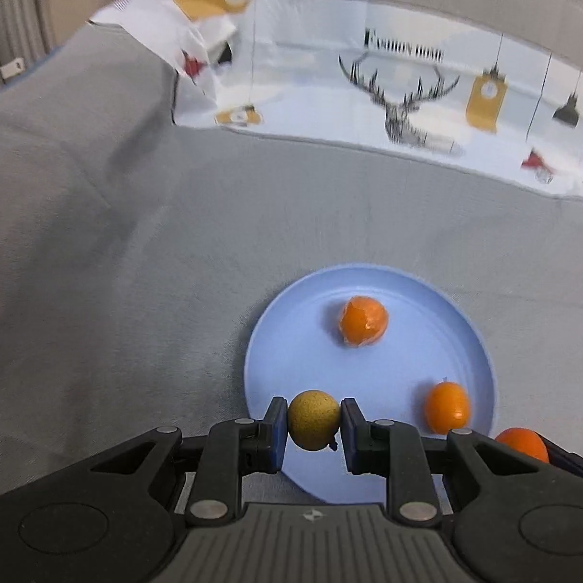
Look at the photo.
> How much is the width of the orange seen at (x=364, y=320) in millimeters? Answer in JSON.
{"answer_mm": 35}
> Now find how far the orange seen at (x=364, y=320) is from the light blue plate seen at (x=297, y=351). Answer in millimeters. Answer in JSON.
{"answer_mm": 54}
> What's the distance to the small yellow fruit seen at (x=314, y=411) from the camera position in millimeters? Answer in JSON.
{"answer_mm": 128}
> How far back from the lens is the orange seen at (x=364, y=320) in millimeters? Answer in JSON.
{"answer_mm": 257}
